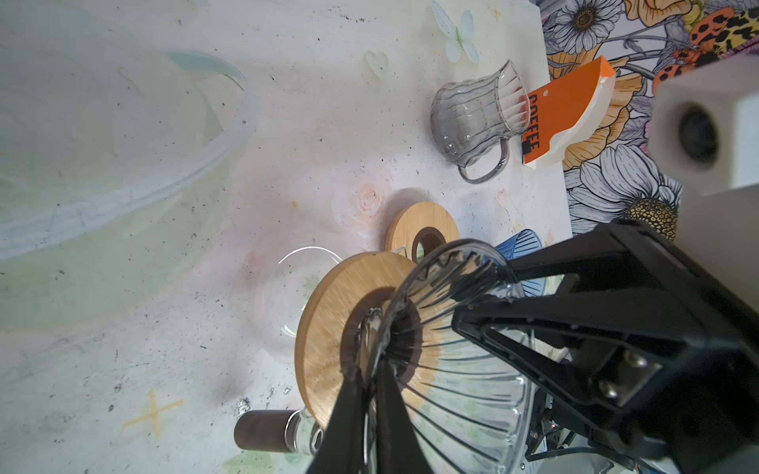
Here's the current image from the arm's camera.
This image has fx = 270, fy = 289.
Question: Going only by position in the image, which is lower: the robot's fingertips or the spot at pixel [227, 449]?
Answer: the spot at pixel [227, 449]

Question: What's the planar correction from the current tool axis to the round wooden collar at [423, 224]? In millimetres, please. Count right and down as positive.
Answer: (+66, +51)

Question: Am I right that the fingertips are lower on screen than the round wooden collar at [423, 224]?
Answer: yes

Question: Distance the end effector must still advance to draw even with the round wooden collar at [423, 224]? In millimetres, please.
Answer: 223

